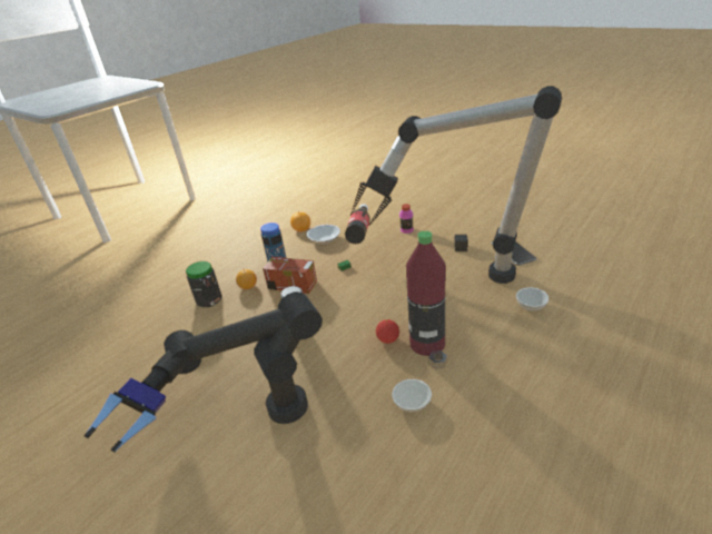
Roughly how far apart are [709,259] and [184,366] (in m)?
1.43

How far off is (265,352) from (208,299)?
49.5 centimetres

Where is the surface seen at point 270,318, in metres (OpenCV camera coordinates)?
(-0.166, 0.101, 0.963)

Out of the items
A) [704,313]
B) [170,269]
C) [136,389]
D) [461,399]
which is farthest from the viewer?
[170,269]

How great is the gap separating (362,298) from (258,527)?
25.94 inches

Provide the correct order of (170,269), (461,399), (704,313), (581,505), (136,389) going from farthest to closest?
(170,269), (704,313), (461,399), (136,389), (581,505)

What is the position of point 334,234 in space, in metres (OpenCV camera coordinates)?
(-0.073, -0.113, 1.674)

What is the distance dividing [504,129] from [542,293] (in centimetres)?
139.5

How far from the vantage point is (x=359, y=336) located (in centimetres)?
124.1

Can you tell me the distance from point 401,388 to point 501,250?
49.5 cm

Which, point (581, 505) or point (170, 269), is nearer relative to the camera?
point (581, 505)

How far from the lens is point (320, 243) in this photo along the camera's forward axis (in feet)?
5.30

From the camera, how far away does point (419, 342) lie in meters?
1.14

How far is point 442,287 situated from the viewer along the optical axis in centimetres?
106.3

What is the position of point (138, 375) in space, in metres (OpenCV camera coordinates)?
(-0.528, 0.264, 1.208)

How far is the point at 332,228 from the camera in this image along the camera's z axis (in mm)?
1686

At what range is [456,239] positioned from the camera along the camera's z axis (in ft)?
4.94

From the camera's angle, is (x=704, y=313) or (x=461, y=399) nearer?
(x=461, y=399)

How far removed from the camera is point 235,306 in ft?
4.60

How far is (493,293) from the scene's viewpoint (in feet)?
4.37

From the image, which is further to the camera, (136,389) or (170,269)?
(170,269)

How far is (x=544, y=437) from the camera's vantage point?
3.082ft

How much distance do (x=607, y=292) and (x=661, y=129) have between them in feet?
4.57
